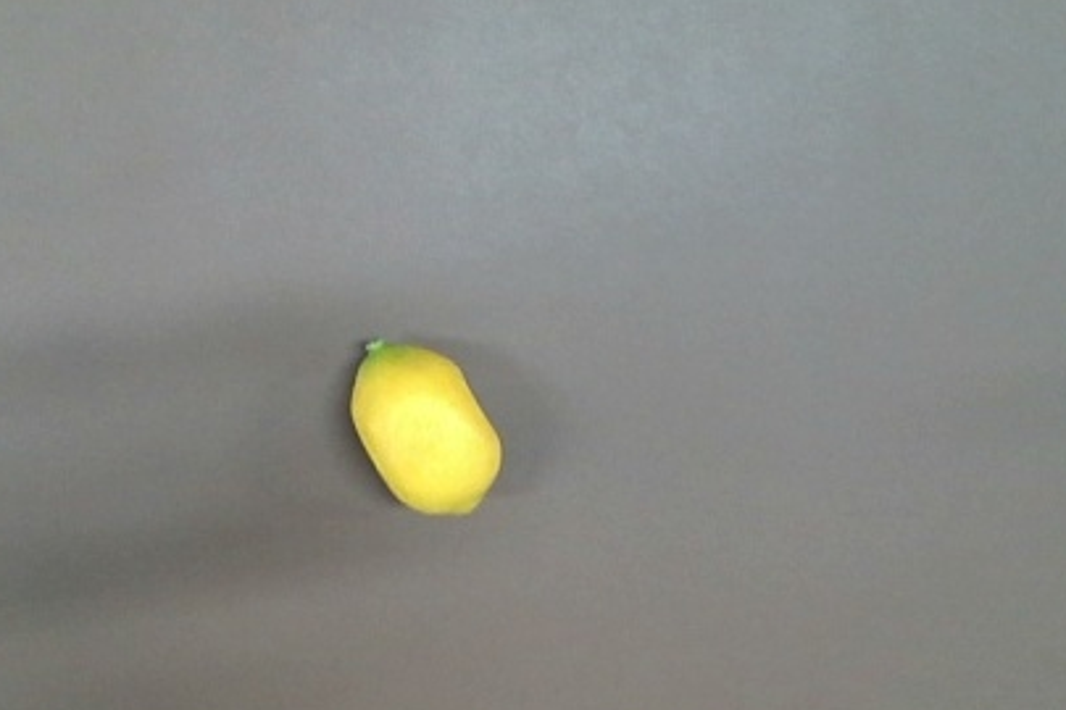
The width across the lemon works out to 0.057 metres.
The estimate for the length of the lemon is 0.093 metres.
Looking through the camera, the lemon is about 0.465 metres away.
